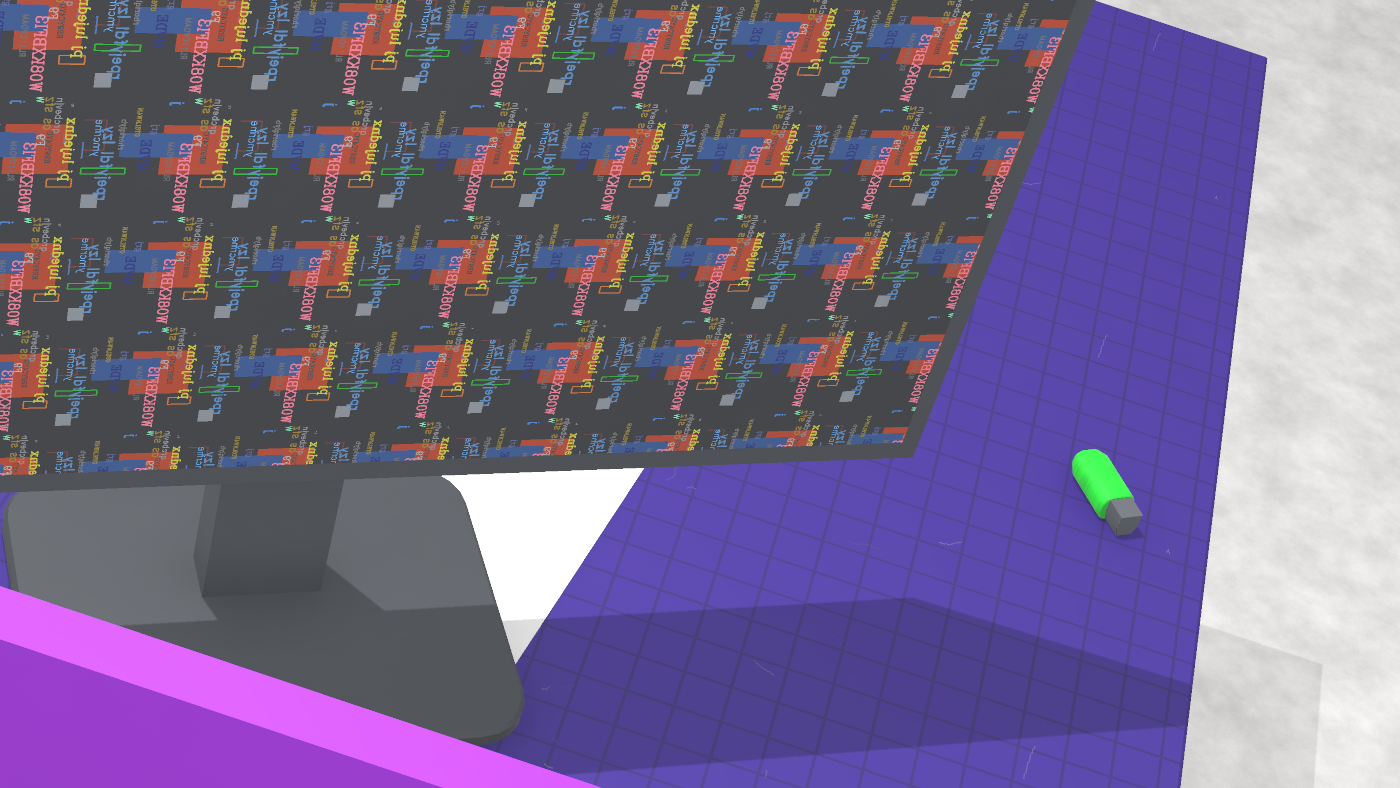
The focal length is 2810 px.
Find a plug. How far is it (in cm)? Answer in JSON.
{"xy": [1106, 491], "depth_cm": 147.2}
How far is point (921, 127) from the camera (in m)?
1.183
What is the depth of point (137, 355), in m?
1.150
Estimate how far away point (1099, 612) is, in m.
1.427
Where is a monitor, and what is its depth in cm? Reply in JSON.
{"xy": [463, 287], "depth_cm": 117.4}
